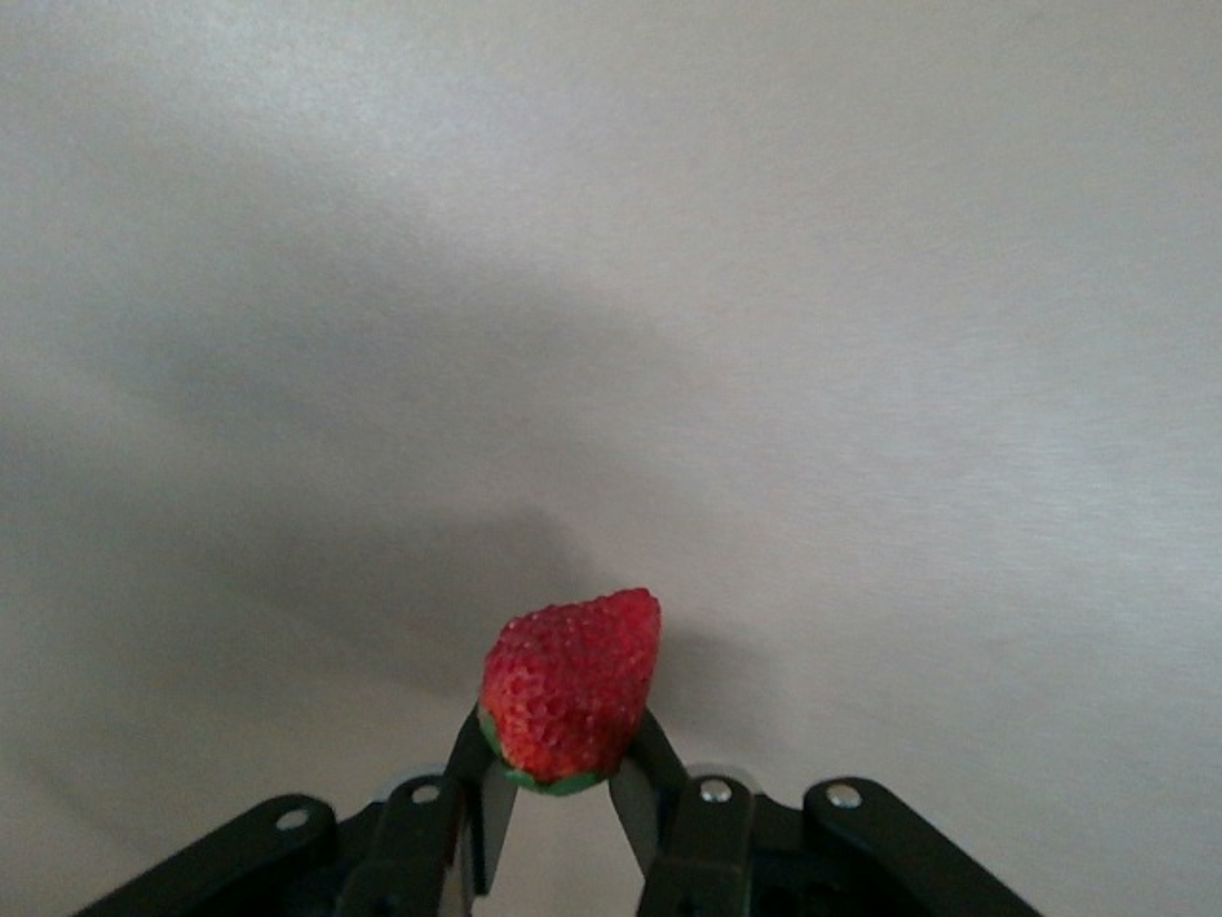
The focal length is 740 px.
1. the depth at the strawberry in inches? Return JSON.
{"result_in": 4.9}
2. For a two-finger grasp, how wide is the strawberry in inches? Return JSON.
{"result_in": 1.2}
